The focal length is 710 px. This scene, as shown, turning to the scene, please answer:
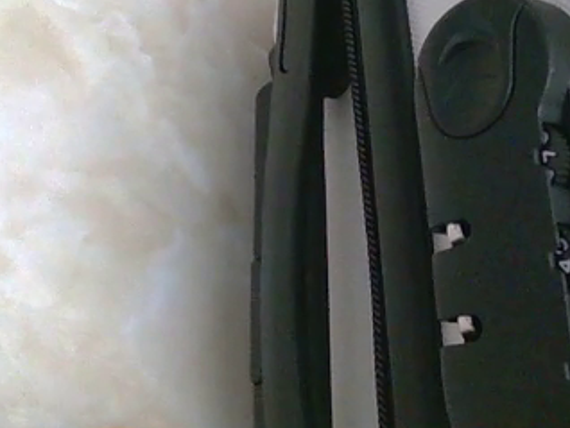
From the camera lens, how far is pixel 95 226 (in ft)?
0.761

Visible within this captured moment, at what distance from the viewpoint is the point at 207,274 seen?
247 mm

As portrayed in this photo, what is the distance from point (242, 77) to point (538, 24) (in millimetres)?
169

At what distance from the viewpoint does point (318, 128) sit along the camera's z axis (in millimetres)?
188

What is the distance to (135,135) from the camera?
24.6 cm

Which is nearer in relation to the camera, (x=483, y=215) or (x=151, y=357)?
(x=483, y=215)

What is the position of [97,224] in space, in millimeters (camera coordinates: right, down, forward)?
(-58, 3, 232)

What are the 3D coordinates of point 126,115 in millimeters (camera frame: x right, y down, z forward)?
(-52, -33, 245)

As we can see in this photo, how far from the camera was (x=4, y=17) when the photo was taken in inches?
9.16

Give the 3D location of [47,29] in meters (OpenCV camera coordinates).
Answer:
(-0.076, -0.060, 0.239)

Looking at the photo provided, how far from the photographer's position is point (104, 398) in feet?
0.725

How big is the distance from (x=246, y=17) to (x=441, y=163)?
16.9 centimetres

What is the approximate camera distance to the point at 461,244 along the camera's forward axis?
12.6 centimetres

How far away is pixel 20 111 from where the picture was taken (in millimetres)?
229

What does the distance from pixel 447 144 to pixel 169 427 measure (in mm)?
144

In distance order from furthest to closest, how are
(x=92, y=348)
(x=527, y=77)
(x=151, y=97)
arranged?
(x=151, y=97) → (x=92, y=348) → (x=527, y=77)

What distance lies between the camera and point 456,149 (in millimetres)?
127

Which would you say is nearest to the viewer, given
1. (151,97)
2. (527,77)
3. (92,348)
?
(527,77)

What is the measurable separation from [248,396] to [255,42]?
13.4 centimetres

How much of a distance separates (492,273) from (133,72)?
16.9 cm

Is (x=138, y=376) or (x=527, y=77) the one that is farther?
(x=138, y=376)
